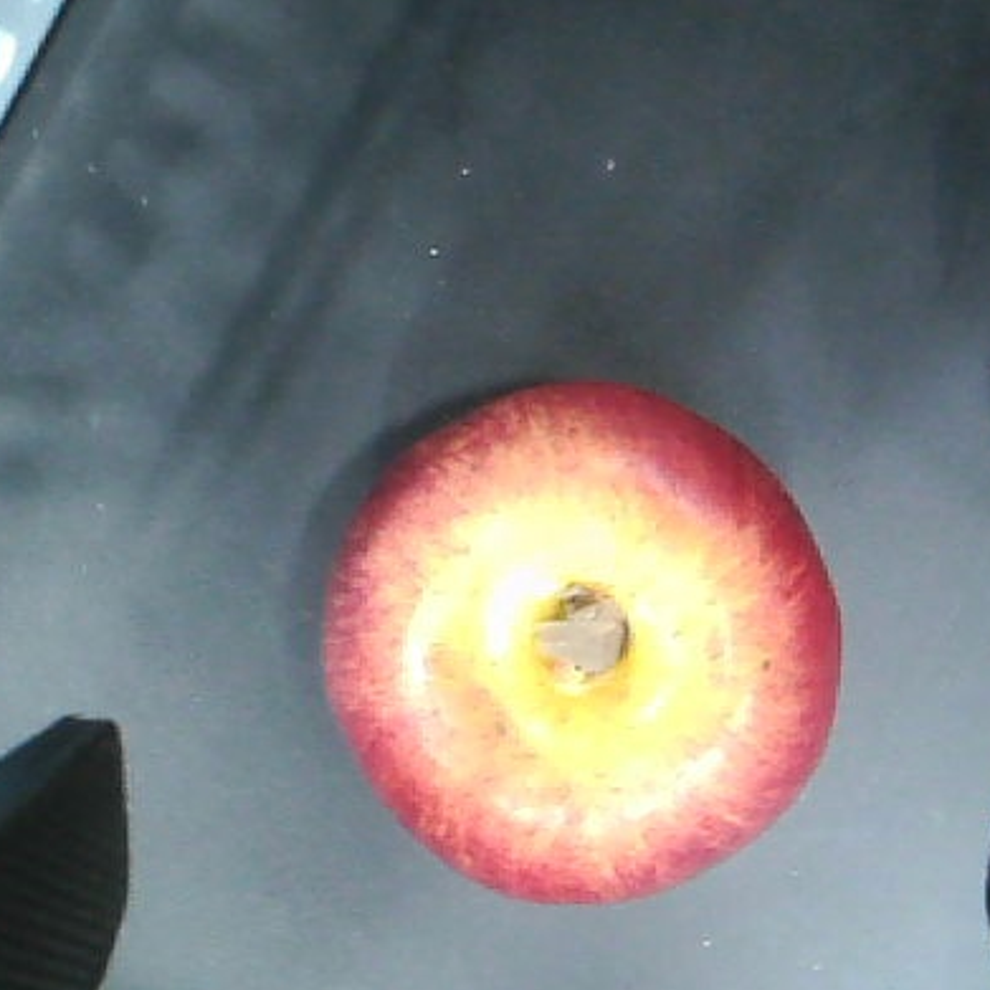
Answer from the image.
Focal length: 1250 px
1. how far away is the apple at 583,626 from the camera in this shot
17.0cm
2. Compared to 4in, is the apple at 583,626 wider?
No
